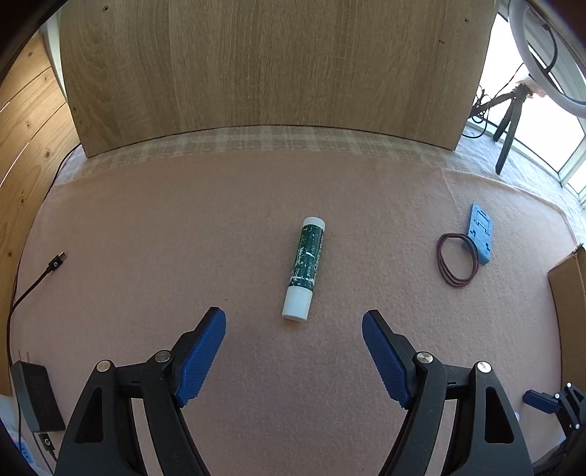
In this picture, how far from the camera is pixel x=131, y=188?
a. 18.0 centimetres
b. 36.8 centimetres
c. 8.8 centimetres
a
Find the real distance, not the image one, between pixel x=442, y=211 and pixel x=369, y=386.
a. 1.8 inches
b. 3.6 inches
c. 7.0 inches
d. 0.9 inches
c
